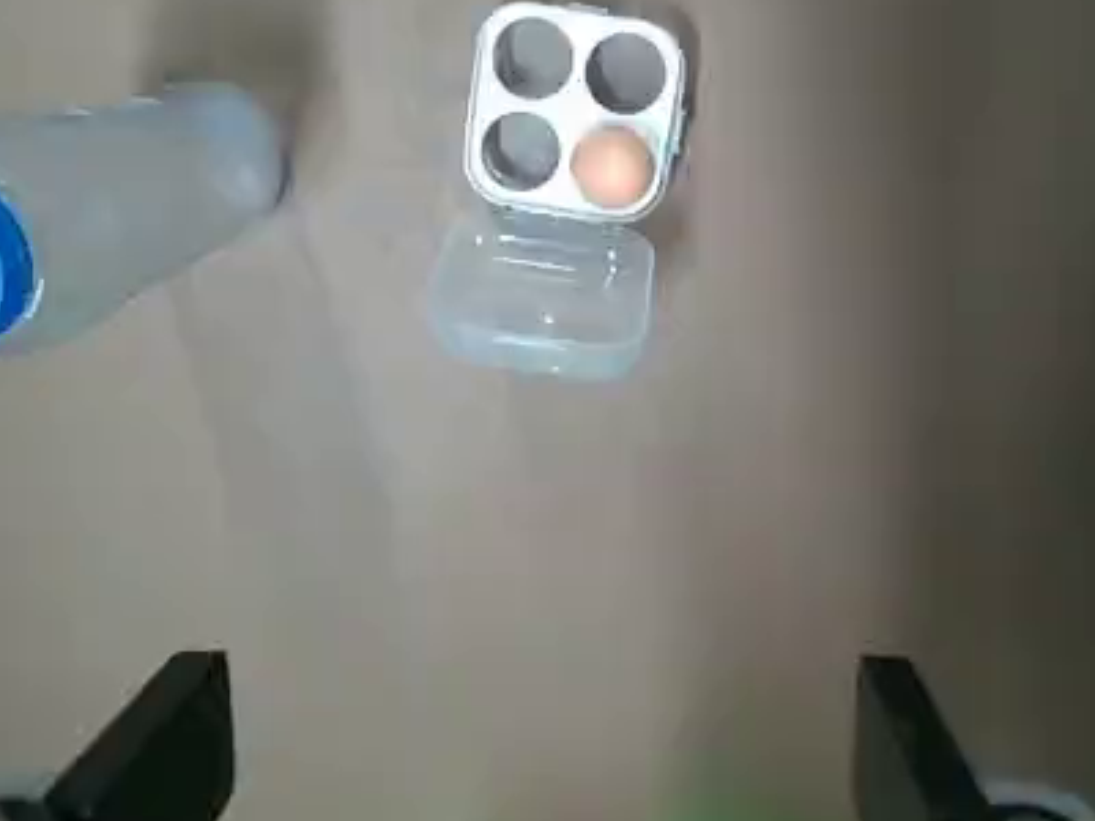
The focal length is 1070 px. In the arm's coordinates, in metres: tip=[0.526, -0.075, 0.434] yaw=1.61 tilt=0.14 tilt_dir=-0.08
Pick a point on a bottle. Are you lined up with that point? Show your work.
Bottle: at (9, 231)
Spot straight below the gripper: (616, 221)
Offset right in the image ≈ -0.200 m
Offset up in the image ≈ 0.031 m
Image right, in the arm's axes = (cos(yaw), sin(yaw)) = (cos(1.61), sin(1.61)) = (-0.039, 0.999)
Image up, in the arm's axes = (-sin(yaw), cos(yaw)) = (-0.999, -0.039)
Move = offset right × image right + offset up × image up = -0.200 × (-0.039, 0.999) + 0.031 × (-0.999, -0.039) = (-0.023, -0.201) m
New position = tip + move = (0.526, -0.075) + (-0.023, -0.201) = (0.503, -0.276) m
Length of the move = √((-0.023)² + (-0.201)²) = 0.202 m
Lined up (within 0.02 m)? 0.202 ≥ 0.02, so no
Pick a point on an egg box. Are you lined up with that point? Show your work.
Egg box: at (543, 277)
Spot straight below the gripper: (616, 221)
Offset right in the image ≈ -0.035 m
Offset up in the image ≈ -0.024 m
Image right, in the arm's axes = (cos(yaw), sin(yaw)) = (cos(1.61), sin(1.61)) = (-0.039, 0.999)
Image up, in the arm's axes = (-sin(yaw), cos(yaw)) = (-0.999, -0.039)
Move = offset right × image right + offset up × image up = -0.035 × (-0.039, 0.999) + (-0.024) × (-0.999, -0.039) = (0.025, -0.034) m
New position = tip + move = (0.526, -0.075) + (0.025, -0.034) = (0.551, -0.109) m
Length of the move = √(0.025² + (-0.034)²) = 0.042 m
Lined up (within 0.02 m)? 0.042 ≥ 0.02, so no
